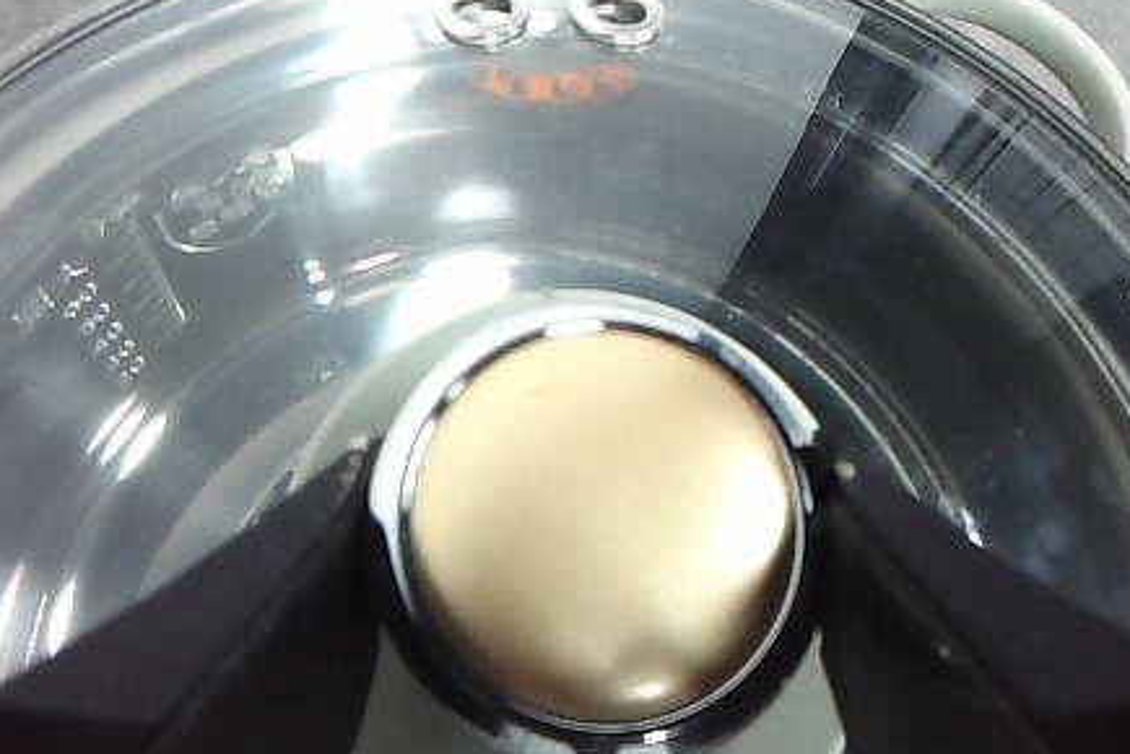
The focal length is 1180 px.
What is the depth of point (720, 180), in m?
0.220
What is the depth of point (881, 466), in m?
0.230
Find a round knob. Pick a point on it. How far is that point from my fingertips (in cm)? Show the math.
Where the fingertips would meet: pixel (595, 476), depth ≈ 13.3 cm
Round knob: pixel (603, 510), depth ≈ 10.9 cm
Ahead = object depth − fingertip depth = 10.9 − 13.3 = -2.4 cm
Right of the fingertips ≈ 0.1 cm
Down from the fingertips ≈ -0.2 cm
Total distance = √(ahead² + right² + down²) = √((-2.4)² + 0.1² + (-0.2)²) = 2.4 cm
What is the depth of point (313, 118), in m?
0.203
